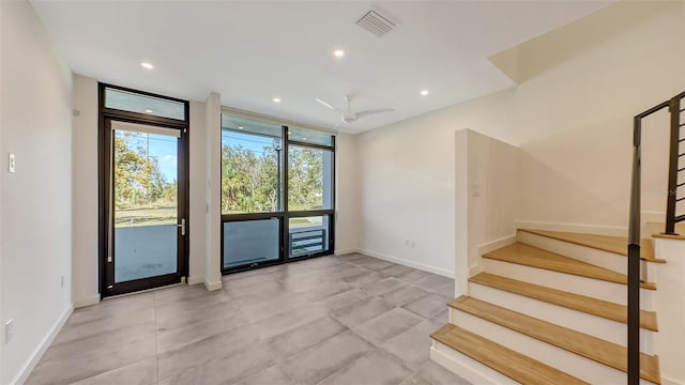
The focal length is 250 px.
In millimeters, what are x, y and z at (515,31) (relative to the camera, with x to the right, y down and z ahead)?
(1628, -1517, 2340)

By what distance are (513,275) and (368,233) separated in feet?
12.0

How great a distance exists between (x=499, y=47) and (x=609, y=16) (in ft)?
5.43

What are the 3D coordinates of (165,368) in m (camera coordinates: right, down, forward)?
(-1.48, 1.47, 2.08)

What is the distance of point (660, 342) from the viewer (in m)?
1.59

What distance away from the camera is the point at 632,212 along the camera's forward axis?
1.21 m

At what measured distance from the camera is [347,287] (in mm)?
3871

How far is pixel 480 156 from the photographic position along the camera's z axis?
2.69m

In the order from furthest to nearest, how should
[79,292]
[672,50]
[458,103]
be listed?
[458,103]
[79,292]
[672,50]

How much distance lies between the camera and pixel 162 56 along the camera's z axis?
277cm

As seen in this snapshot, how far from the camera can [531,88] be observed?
3.50 meters

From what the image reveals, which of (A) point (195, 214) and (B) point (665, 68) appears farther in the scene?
(A) point (195, 214)

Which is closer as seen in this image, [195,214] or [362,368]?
[362,368]

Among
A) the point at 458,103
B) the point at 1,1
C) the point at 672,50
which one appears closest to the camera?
the point at 1,1

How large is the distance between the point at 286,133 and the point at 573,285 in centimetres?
487

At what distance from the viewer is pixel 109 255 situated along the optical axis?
138 inches

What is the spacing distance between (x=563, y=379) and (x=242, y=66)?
4111mm

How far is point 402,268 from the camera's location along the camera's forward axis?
485 centimetres

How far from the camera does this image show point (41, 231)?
7.47 feet

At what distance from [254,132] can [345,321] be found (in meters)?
3.79

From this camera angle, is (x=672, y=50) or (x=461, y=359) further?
(x=672, y=50)

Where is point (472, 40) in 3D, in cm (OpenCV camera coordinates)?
(130, -153, 248)

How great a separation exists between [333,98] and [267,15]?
1.91m
